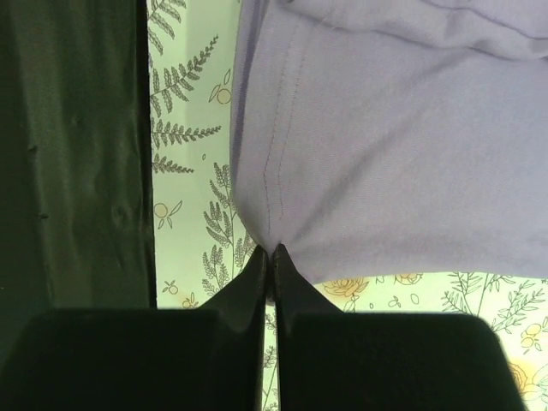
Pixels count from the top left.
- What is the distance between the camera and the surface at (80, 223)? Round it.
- 8 in
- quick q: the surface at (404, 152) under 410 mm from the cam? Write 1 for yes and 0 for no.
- 1
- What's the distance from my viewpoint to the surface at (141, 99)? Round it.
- 7 in
